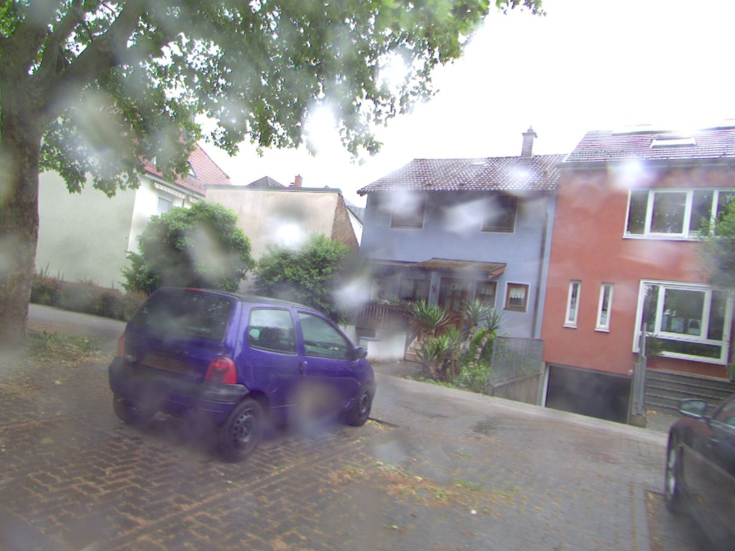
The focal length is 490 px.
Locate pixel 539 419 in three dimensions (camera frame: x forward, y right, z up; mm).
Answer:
(8259, 2839, -2291)

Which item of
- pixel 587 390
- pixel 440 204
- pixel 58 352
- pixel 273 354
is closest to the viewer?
pixel 273 354

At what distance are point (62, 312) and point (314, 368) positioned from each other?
14377mm

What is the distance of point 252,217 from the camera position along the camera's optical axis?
22.6 metres

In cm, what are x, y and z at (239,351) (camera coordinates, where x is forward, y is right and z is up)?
(415, -110, -63)

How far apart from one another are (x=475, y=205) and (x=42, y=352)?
14067mm

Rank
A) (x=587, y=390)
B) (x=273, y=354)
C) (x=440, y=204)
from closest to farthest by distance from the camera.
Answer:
(x=273, y=354), (x=587, y=390), (x=440, y=204)

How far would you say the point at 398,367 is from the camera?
13.8 metres

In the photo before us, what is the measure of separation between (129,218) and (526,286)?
20.0m

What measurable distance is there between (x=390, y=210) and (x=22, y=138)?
13400 mm

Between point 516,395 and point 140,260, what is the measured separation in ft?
53.8

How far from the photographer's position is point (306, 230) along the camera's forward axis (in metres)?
21.5

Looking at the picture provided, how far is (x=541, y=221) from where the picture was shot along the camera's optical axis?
54.6ft

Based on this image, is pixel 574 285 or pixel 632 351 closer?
pixel 632 351

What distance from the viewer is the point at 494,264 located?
55.6 feet

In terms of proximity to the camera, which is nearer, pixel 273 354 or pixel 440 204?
pixel 273 354

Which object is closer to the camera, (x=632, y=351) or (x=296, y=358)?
(x=296, y=358)

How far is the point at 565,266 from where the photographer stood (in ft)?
52.9

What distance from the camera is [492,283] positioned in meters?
17.1

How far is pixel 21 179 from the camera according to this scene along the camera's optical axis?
7.36 metres

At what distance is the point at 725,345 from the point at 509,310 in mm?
5724

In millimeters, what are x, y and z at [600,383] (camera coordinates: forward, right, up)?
(15507, 7120, -3196)

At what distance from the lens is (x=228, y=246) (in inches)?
693
